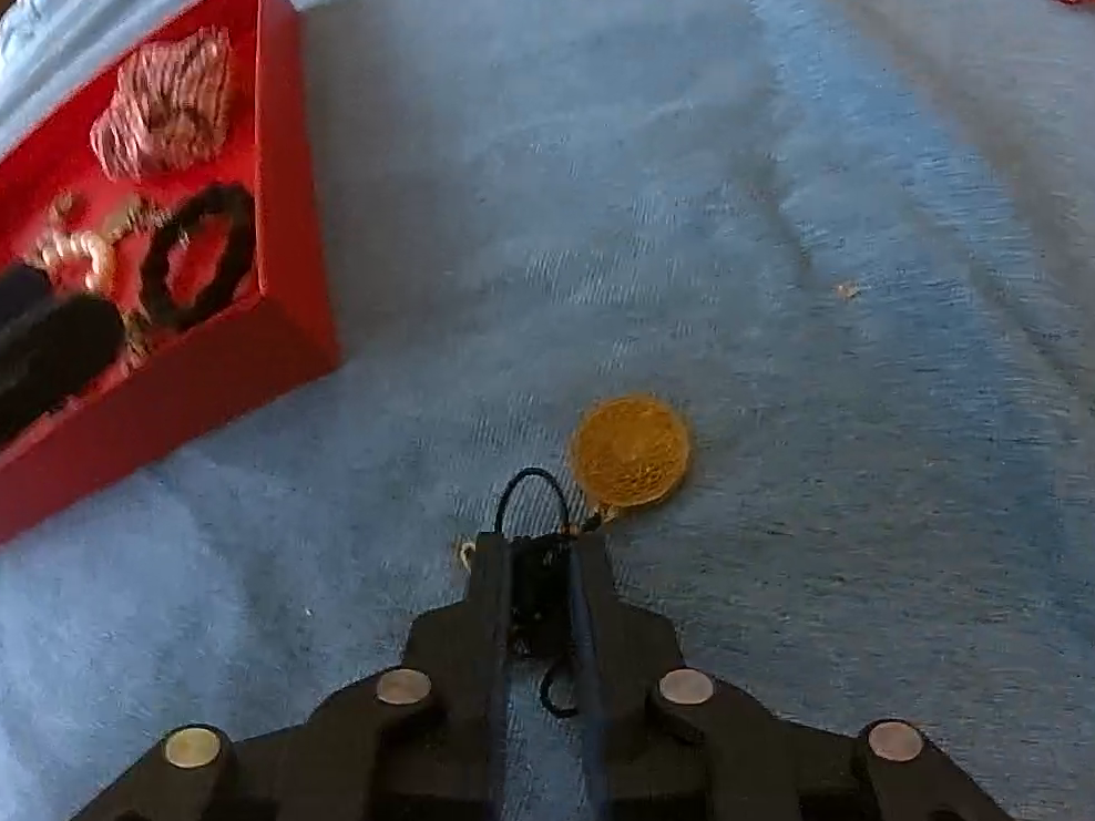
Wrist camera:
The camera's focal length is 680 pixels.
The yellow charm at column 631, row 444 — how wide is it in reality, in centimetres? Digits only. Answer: 2.5
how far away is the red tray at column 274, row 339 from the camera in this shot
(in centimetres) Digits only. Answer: 16.4
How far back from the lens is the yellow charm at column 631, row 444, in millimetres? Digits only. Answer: 140
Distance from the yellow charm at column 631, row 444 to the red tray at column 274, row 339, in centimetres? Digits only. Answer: 9.2
